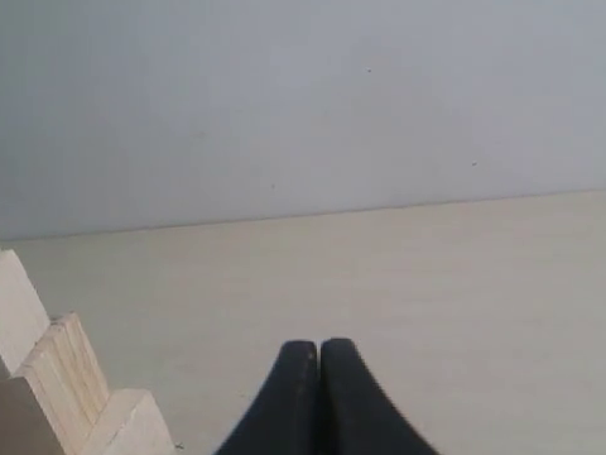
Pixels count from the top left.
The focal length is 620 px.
Verify: the surface at (361, 411) has smaller depth from the camera than the surface at (81, 147). Format: JSON
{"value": true}
Verify: the surface at (61, 247) has smaller depth from the camera than the surface at (229, 350). Format: JSON
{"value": false}
Verify: the surface at (355, 8) has smaller depth from the camera than the surface at (10, 441). Format: JSON
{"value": false}
How far off is the surface at (347, 435) from whoever took this picture, in centimeters? Format: JSON
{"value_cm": 8.4}
The surface at (361, 411) and the surface at (61, 247): distance, in centimeters? Format: JSON
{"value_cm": 88.7}
